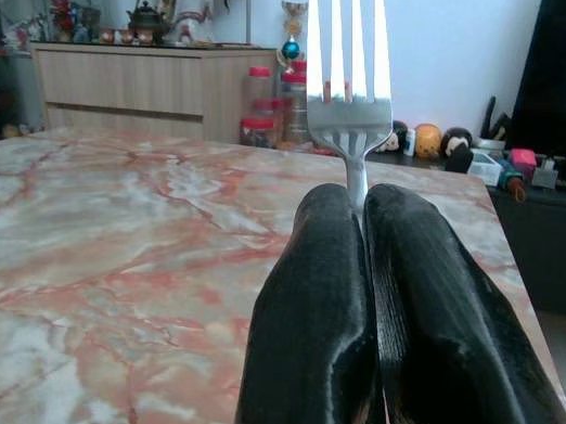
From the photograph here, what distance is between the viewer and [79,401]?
0.254 metres

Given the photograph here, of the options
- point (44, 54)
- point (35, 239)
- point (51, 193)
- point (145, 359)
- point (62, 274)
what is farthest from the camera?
point (44, 54)

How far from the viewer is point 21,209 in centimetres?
52.2

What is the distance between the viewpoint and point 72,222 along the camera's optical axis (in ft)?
1.609

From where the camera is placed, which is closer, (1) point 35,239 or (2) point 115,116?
(1) point 35,239

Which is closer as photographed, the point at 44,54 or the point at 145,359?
the point at 145,359

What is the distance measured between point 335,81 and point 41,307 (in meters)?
0.316

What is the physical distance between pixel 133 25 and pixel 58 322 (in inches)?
45.31

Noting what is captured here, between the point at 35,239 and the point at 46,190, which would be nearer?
the point at 35,239

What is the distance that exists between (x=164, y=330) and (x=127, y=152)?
1.800 ft

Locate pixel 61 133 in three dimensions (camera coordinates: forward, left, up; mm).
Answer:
(914, 460, 161)

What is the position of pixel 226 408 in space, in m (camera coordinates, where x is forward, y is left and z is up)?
(0.253, 0.033, -0.114)

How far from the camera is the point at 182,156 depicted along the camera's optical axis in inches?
30.82

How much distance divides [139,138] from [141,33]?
495mm

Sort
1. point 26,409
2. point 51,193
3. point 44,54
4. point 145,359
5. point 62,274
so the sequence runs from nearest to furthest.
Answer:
point 26,409, point 145,359, point 62,274, point 51,193, point 44,54

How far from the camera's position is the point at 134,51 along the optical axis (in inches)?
46.61

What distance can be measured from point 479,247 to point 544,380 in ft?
1.492

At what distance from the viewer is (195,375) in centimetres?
27.6

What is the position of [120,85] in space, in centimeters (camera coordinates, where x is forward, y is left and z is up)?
(123.1, 45.2, 35.3)

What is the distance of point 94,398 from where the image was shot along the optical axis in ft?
0.842

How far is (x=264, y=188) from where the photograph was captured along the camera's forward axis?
0.631 metres

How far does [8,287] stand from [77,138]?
1.969 feet

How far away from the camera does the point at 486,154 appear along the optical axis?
52.38 inches
